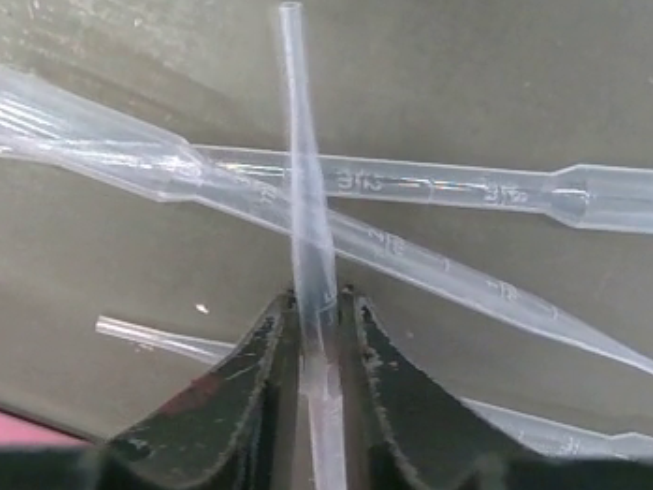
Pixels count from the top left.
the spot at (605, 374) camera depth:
6.3 in
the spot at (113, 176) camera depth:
5.5 in
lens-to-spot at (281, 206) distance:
5.6 in
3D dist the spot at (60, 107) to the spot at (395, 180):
2.5 in
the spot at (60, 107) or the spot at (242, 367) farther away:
the spot at (60, 107)
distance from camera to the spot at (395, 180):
5.5 in
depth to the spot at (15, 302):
6.0 in
